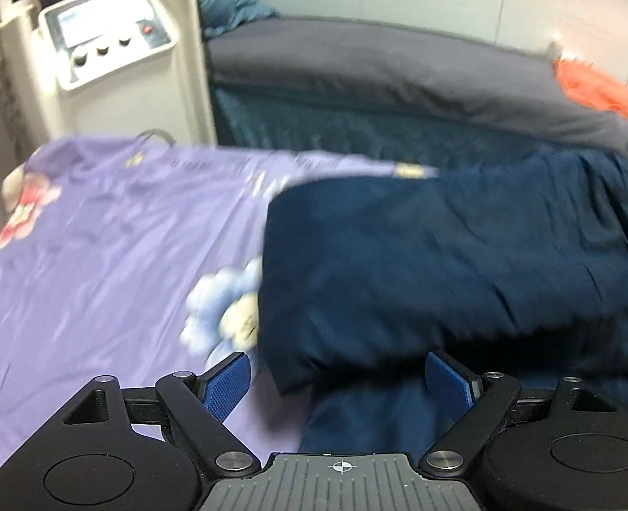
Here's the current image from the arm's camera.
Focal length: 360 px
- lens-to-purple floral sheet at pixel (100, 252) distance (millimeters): 355
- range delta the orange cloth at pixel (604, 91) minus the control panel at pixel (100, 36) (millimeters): 190
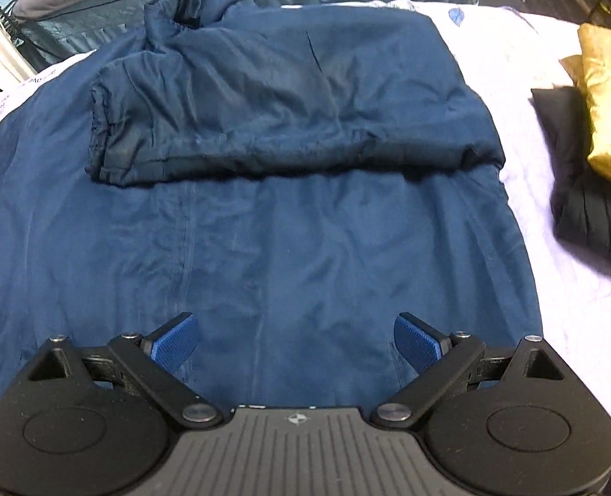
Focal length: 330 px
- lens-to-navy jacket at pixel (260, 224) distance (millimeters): 255
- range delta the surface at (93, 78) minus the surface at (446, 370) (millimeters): 209
